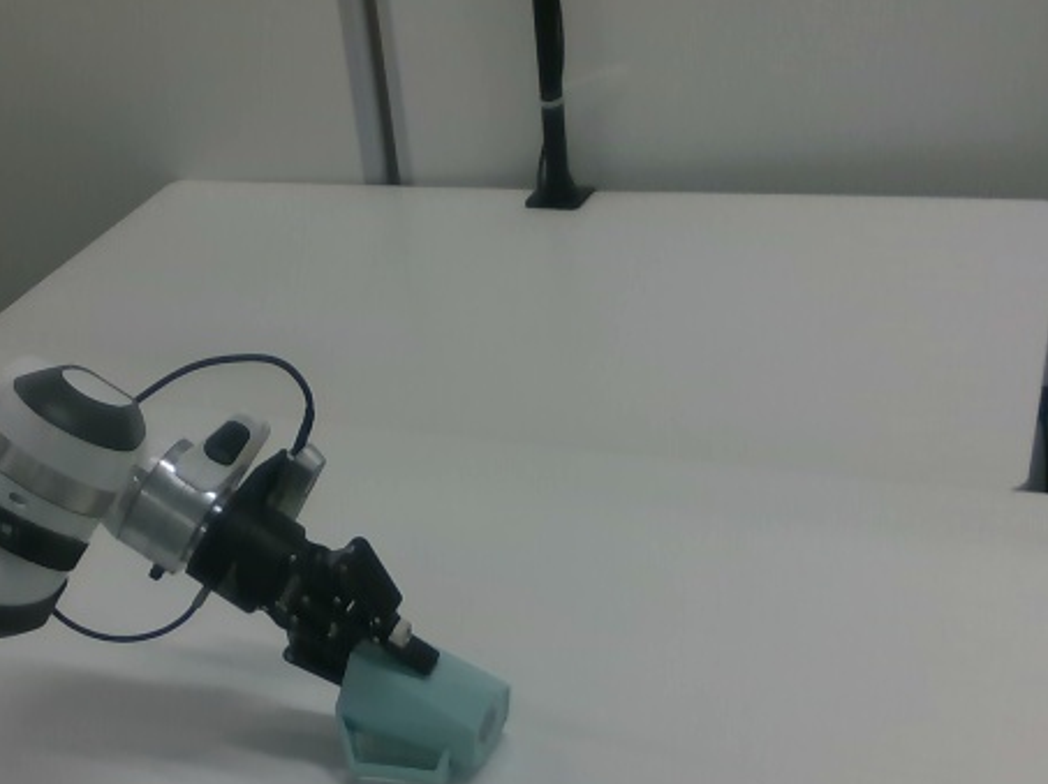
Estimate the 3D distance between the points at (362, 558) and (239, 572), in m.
0.085
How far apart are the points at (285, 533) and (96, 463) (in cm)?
15.3
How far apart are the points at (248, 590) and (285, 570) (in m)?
0.030
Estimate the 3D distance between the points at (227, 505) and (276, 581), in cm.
6.3
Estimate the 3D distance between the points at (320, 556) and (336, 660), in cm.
8.9
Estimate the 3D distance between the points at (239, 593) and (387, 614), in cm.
10.3
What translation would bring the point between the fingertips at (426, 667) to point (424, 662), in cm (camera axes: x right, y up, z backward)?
-0.2, 0.5, 1.2
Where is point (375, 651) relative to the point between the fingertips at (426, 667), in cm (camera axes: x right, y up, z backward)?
-3.6, 1.1, -0.2
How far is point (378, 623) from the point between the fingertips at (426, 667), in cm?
5.4
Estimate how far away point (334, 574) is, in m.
0.972
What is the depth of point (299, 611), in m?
0.989
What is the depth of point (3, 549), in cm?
87.7
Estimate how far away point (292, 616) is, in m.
0.986
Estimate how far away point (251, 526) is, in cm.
96.4
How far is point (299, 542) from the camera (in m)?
0.968
